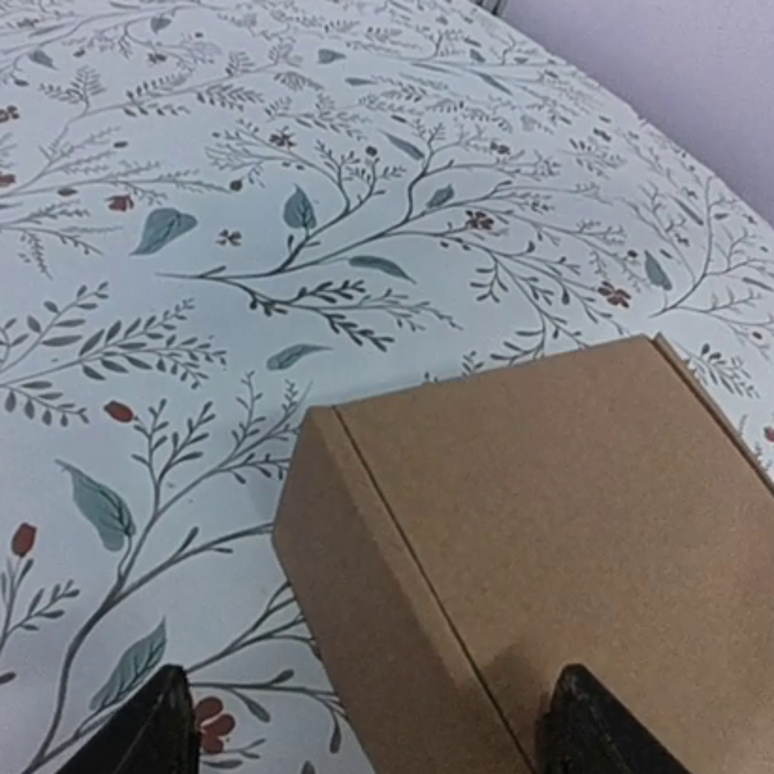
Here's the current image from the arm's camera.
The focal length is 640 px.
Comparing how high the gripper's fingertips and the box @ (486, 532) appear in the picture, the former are lower.
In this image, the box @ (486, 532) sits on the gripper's right.
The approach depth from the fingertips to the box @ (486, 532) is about 3.5 centimeters.
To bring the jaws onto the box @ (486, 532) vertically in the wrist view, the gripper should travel 0.8 centimeters up.
